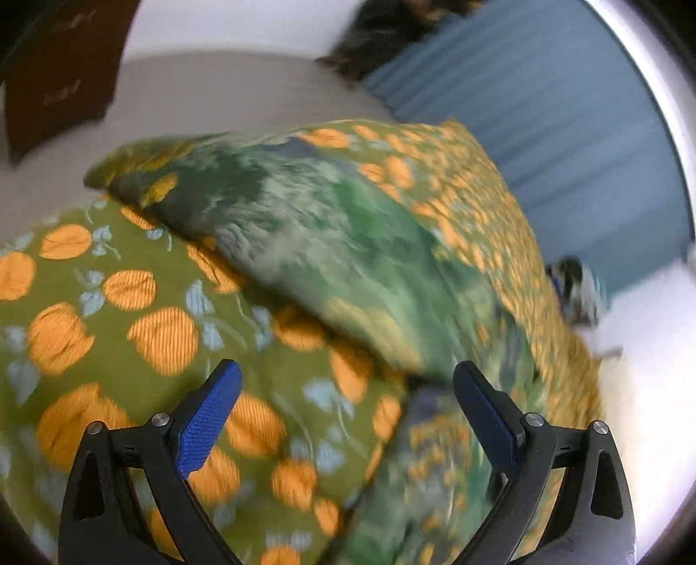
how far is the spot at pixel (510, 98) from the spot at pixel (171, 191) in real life 227.1 centimetres
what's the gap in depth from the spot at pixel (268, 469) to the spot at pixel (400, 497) 2.6 centimetres
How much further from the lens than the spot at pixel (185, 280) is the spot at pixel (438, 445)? 5.5 centimetres
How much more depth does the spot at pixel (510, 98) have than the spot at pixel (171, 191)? 121.8 centimetres
